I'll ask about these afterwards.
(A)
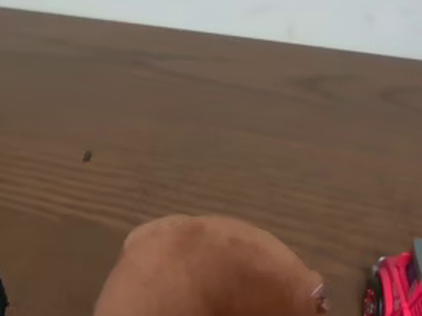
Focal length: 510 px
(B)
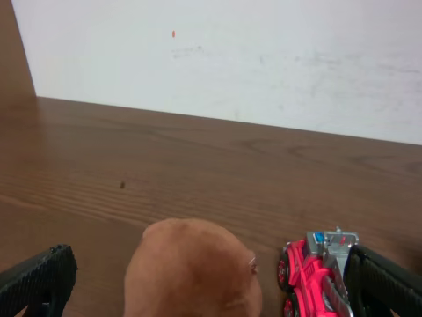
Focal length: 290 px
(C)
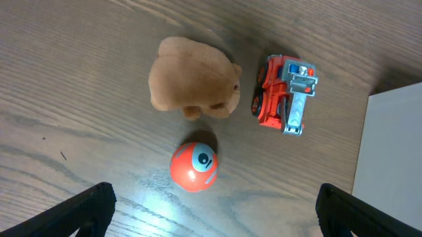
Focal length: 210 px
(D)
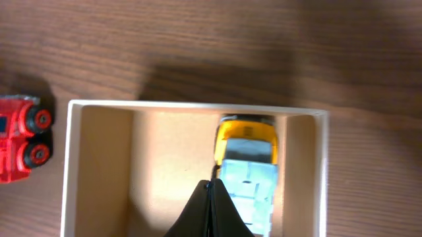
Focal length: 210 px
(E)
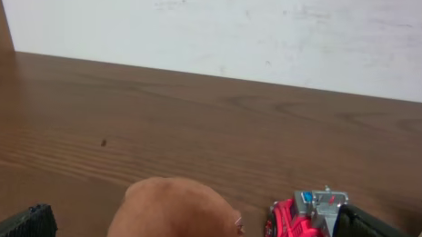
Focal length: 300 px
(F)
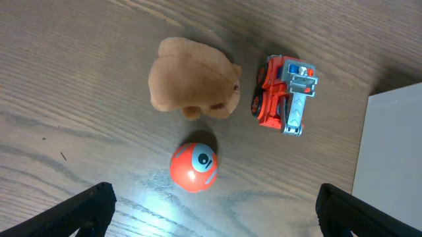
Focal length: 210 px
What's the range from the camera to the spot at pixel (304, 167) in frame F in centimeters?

The spot at pixel (304, 167) in frame F sits about 30.1 cm away.

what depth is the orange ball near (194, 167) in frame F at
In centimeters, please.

Roughly 23.4 cm.

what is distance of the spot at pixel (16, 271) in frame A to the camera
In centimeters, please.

Around 31.9 cm.

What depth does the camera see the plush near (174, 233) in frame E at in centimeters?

Its depth is about 19.7 cm.

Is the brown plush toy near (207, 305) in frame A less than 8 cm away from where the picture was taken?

nope

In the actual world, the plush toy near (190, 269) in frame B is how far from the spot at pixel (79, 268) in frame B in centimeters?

Around 14.9 cm, point to point.

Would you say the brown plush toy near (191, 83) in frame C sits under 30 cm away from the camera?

yep

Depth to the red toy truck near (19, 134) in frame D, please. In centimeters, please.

Depth: 23.2 cm.

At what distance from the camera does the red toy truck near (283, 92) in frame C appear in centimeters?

Around 24.2 cm.

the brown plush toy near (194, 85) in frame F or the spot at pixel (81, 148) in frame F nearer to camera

the brown plush toy near (194, 85) in frame F

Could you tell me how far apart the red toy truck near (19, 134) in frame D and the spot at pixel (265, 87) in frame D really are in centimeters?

Roughly 27.7 cm in a straight line.

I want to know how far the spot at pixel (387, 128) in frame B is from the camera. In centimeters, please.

Roughly 56.4 cm from the viewpoint.

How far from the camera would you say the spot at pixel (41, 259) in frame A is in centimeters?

32.8 cm from the camera.

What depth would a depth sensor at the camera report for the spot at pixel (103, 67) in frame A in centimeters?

It's about 54.0 cm away.

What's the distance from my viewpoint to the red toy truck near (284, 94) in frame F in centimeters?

About 24.2 cm from the camera.

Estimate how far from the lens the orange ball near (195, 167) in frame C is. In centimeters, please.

23.4 cm, roughly.

